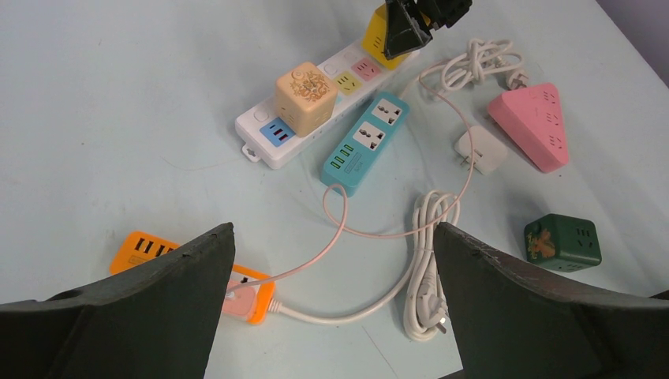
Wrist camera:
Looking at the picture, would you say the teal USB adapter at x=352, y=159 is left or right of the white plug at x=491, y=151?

left

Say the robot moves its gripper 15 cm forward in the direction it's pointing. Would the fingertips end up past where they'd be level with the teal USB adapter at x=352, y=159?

no

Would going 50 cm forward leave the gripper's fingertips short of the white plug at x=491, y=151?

no

